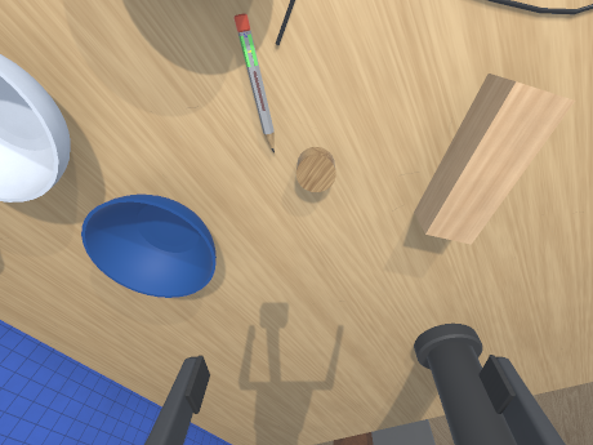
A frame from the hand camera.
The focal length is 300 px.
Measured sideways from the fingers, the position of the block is 122 millimeters right.
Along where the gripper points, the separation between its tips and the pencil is 187 millimeters.
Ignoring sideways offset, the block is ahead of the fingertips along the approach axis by 159 millimeters.
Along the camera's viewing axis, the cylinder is 252 millimeters out.
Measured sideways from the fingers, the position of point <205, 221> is 125 millimeters left.
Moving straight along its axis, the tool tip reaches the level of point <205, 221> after 197 millimeters.
